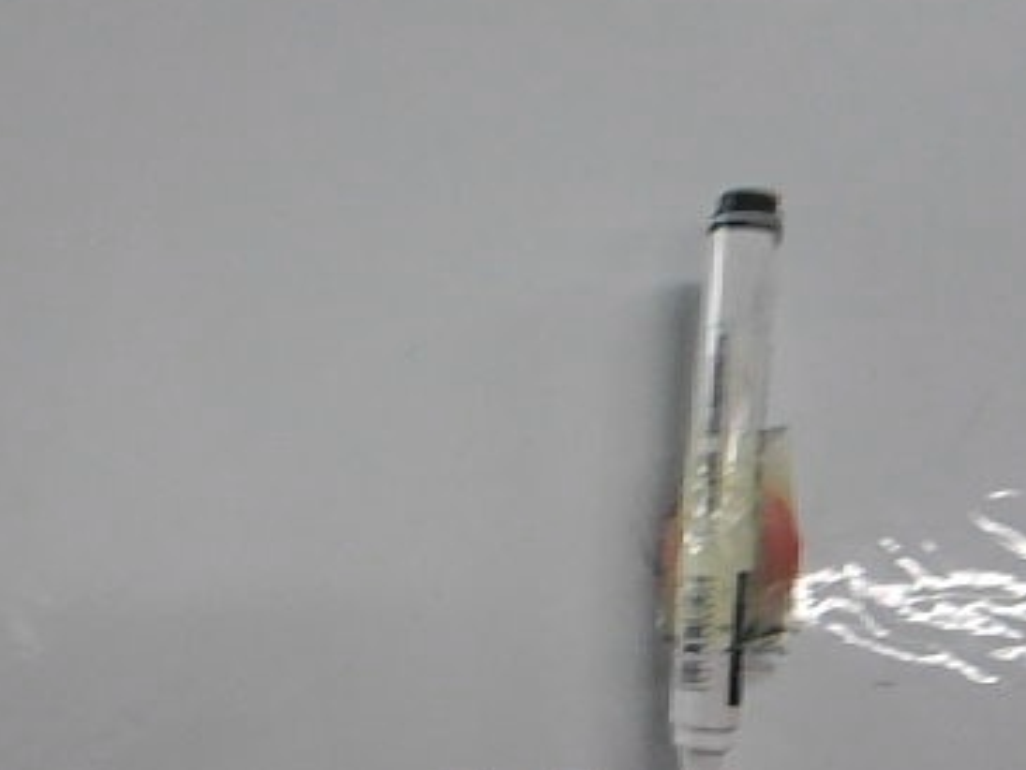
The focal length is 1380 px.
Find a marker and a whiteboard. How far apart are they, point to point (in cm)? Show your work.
Marker: at (721, 484), depth ≈ 29.8 cm
Whiteboard: at (158, 276), depth ≈ 32.4 cm
Difference in the image plane ≈ 13.6 cm
Depth difference = 32.4 − 29.8 = 2.6 cm
Straight-line distance = √(difference in the image plane² + depth difference²) = √(13.6² + 2.6²) = 13.8 cm
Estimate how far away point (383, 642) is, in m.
0.31
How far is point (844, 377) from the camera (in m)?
0.31
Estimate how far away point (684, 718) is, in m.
0.29
